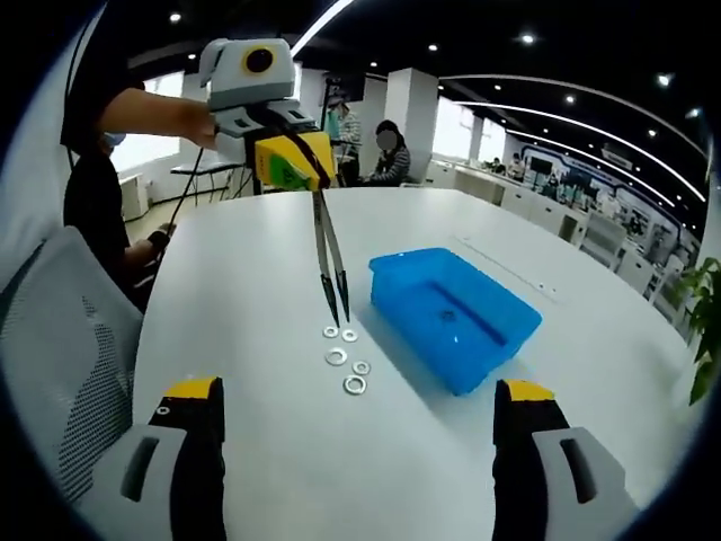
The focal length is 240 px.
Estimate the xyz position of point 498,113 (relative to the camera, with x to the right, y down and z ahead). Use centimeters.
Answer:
(340.1, -405.1, 415.2)

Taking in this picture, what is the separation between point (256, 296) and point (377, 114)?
5.088 meters

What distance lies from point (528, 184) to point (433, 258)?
5716 millimetres

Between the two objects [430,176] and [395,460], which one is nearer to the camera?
[395,460]

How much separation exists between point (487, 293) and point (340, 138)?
1.866 meters

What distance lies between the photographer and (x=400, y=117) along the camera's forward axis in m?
3.562

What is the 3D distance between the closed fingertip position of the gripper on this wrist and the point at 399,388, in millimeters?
71

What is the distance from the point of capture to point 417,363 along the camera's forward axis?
0.676ft

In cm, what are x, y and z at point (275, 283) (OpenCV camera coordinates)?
(-11.1, 1.0, 29.1)

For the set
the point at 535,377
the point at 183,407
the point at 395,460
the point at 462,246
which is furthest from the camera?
the point at 462,246

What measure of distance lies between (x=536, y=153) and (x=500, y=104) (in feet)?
6.955

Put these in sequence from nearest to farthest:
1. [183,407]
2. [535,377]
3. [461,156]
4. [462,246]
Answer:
[183,407] → [535,377] → [462,246] → [461,156]

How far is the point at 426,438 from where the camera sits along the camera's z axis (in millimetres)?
142

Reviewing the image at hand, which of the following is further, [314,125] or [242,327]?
[242,327]

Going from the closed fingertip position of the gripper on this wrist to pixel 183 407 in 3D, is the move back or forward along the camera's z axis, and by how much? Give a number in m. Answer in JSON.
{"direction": "back", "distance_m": 0.064}

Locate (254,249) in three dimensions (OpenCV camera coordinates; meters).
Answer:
(-0.178, -0.043, 0.363)

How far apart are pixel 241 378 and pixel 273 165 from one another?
0.545 feet

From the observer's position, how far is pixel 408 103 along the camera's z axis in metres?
3.311

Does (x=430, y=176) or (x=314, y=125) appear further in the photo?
(x=430, y=176)

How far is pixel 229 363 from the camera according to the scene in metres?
0.179

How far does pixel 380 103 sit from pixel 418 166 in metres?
2.989

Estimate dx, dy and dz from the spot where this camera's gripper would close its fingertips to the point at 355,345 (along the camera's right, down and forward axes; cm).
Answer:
(-1.0, 0.5, 9.5)

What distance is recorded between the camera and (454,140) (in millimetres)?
4771

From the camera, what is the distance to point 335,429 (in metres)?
0.145

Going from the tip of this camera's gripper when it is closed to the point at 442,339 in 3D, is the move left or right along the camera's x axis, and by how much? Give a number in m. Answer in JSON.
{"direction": "right", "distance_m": 0.062}

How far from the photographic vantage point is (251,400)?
15.4 cm

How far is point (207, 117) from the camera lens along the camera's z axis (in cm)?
15.3
